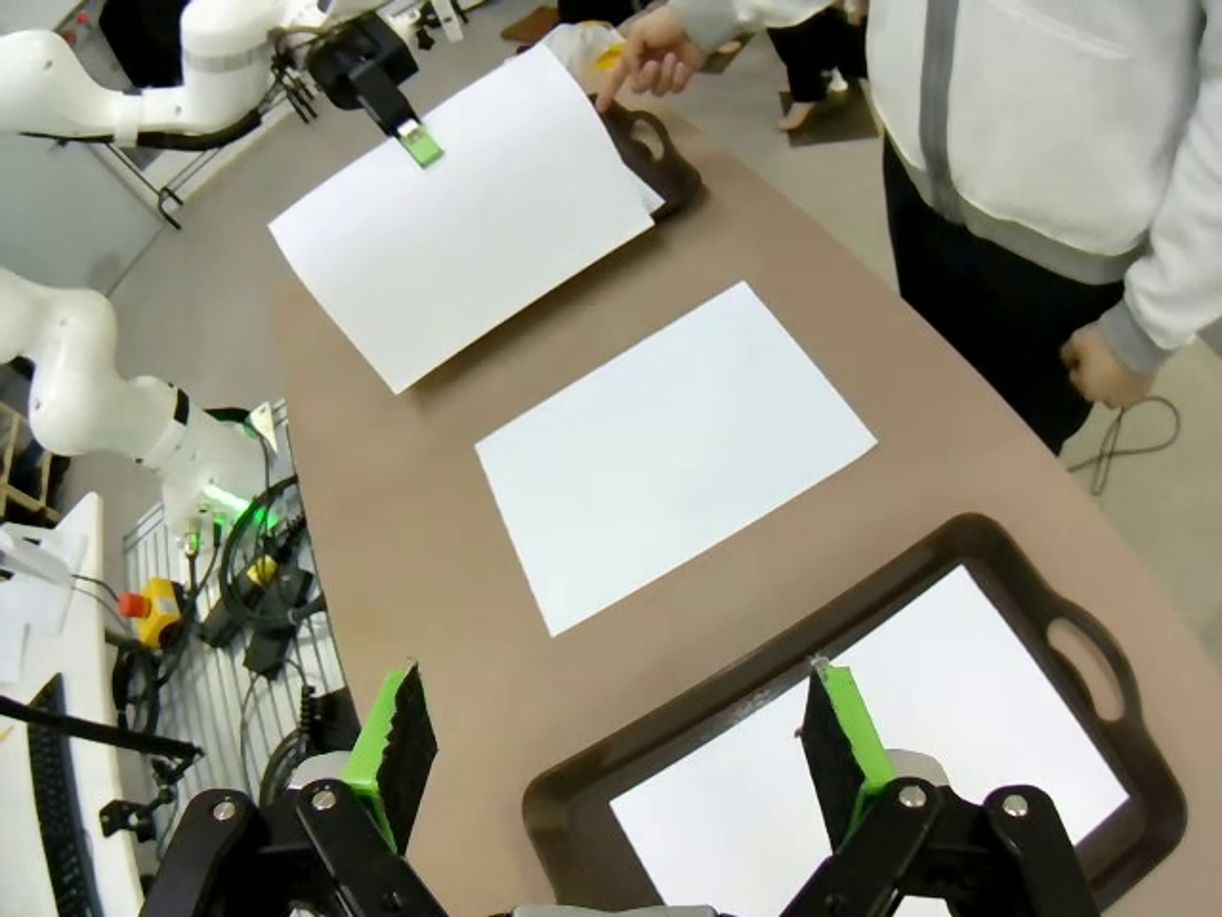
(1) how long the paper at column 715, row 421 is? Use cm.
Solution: 29.4
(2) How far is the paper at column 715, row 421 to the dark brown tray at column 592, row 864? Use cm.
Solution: 36.0
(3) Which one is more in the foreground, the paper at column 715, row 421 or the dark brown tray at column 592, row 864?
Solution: dark brown tray
